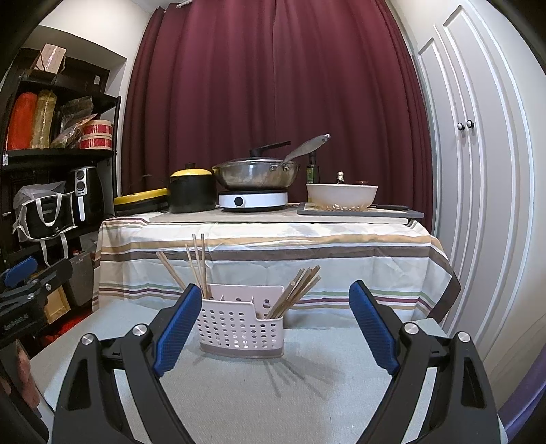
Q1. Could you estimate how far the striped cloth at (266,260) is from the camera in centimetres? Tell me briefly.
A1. Somewhere near 54.1 centimeters.

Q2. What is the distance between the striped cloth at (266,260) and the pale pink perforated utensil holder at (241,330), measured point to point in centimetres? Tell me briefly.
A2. 21.7 centimeters

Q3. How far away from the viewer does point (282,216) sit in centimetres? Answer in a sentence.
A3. The camera is 60.6 centimeters from point (282,216).

